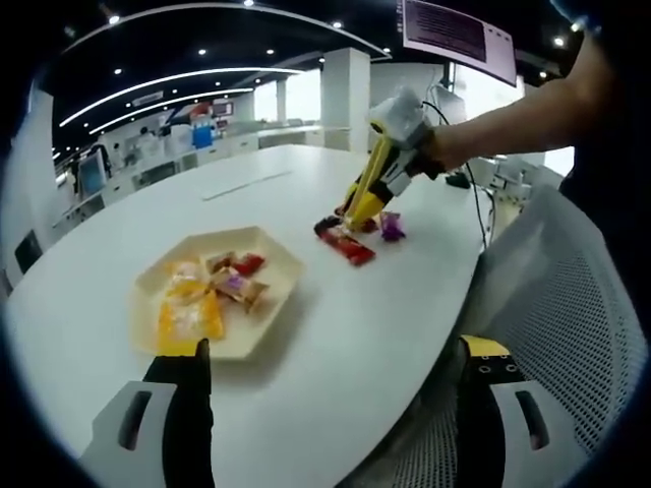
A string stretched from the point at (234, 303) to the red bar near (347, 244) would measure 16 centimeters.
When the red bar near (347, 244) and the cream hexagonal tray near (265, 305) are compared by camera distance, the farther is the red bar.
The camera is separated from the point at (420, 134) by 25 centimeters.
The depth of the point at (485, 223) is 40 centimeters.
The depth at the point at (234, 303) is 21 centimeters.
The Euclidean distance from the point at (354, 351) to the cream hexagonal tray near (265, 305) measures 10 centimeters.
The camera sees the point at (451, 342) at a depth of 19 centimeters.
Comparing the point at (354, 351) and the point at (243, 151), the more distant object is the point at (243, 151).
